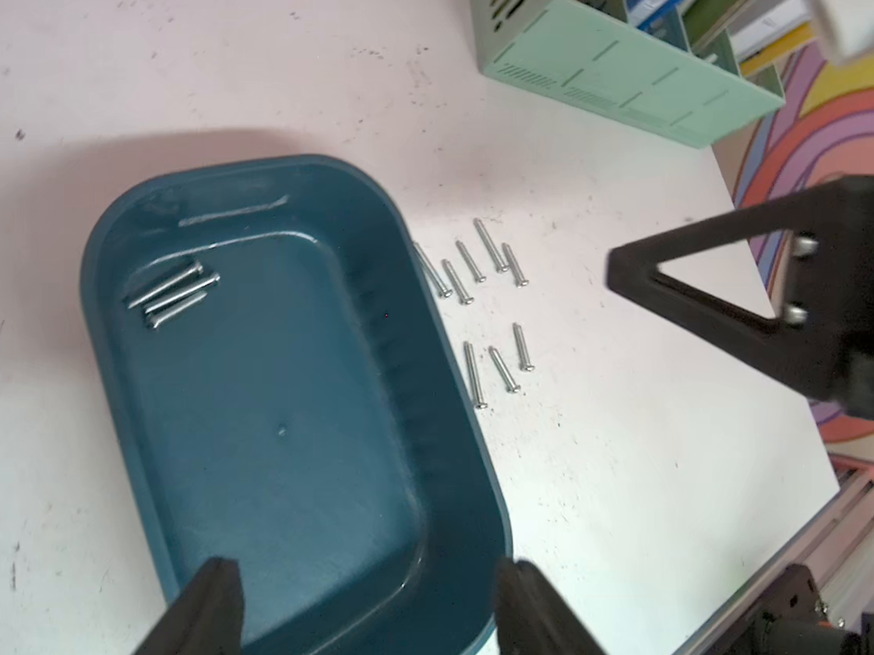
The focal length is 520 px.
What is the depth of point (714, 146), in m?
0.66
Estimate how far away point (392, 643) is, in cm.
27.4
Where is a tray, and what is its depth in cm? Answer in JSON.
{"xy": [297, 427], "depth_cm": 29.6}
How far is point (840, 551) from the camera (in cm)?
51.2
